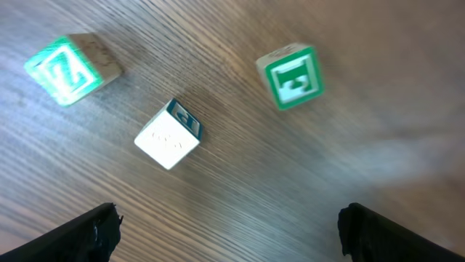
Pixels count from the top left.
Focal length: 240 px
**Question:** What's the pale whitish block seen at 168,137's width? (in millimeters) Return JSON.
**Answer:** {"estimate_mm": 40}

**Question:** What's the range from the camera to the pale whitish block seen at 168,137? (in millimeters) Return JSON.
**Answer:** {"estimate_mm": 148}

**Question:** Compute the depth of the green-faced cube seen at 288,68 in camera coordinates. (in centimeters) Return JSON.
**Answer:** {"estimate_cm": 13.4}

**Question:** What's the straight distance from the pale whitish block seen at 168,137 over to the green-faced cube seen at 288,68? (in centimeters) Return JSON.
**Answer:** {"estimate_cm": 8.3}

